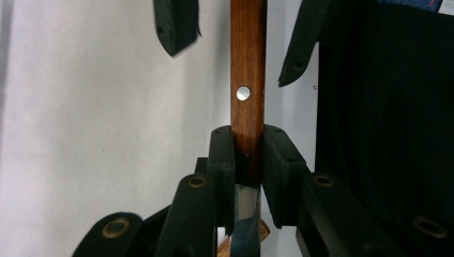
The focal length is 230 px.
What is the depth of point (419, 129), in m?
0.163
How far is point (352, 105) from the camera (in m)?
0.185
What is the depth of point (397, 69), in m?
0.174
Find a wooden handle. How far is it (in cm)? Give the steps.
Location: (250, 131)
Edge pixels: (231, 90), (263, 91)
Size in the image = √((263 − 231)² + (91 − 90)²) = 32 px
Real size ≈ 1.2 cm
Depth = focal length × real size ÷ size in the image = 230 × 1.2 ÷ 32 = 8.6 cm
